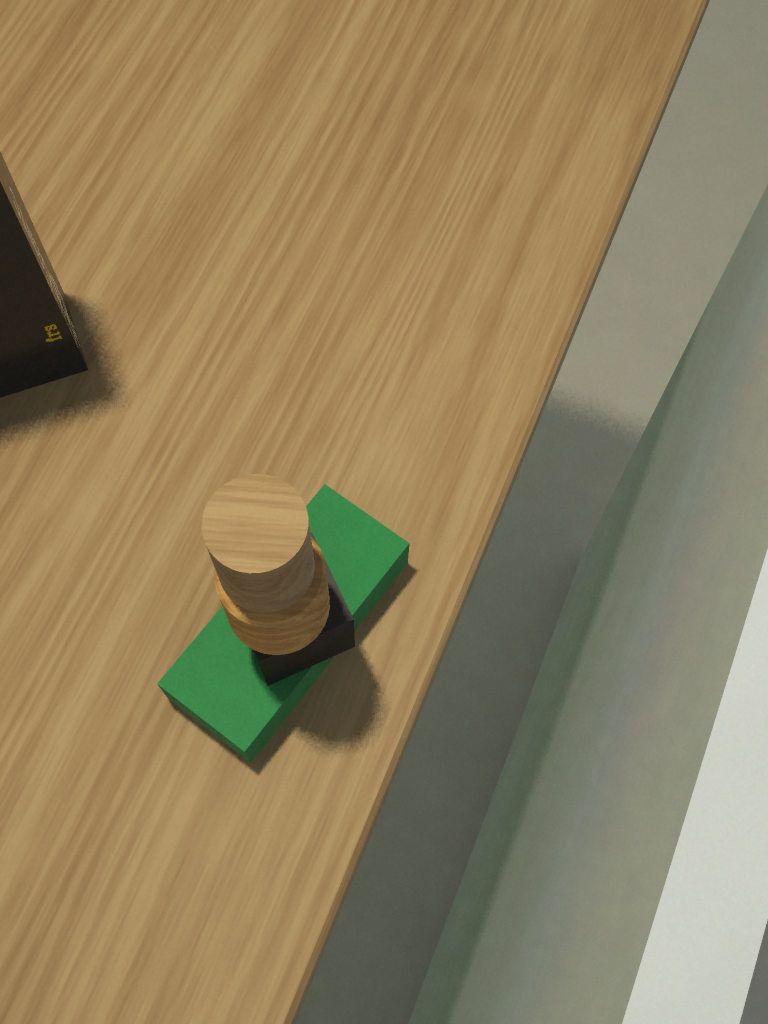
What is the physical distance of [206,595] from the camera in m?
0.395

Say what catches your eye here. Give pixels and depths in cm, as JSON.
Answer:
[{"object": "cylinder", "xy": [259, 542], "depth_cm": 28.1}]

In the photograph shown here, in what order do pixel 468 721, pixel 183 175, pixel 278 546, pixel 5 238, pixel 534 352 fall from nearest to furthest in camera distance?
pixel 278 546
pixel 5 238
pixel 534 352
pixel 183 175
pixel 468 721

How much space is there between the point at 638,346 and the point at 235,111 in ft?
2.931

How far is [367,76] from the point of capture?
482 millimetres

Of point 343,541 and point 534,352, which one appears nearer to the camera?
point 343,541

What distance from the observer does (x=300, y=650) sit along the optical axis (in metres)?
0.344

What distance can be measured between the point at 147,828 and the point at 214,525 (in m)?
0.133

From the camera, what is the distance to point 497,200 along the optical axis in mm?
458

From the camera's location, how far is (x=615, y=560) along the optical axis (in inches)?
26.94

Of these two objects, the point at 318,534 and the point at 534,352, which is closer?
the point at 318,534

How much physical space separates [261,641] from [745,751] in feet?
0.465

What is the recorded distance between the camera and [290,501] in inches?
11.22

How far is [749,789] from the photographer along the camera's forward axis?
227 mm

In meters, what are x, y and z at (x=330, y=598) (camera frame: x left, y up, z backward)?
(0.016, -0.026, -0.342)

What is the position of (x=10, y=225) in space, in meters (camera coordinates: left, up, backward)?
(0.112, 0.086, -0.343)

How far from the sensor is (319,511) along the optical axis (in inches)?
15.17
